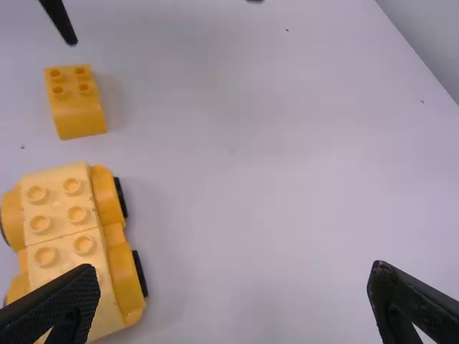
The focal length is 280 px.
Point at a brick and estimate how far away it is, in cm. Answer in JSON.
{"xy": [75, 107], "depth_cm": 19.0}
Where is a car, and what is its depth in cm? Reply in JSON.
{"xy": [72, 237], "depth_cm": 13.3}
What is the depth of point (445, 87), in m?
0.358
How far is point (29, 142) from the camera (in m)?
0.192
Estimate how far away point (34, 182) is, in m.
0.141
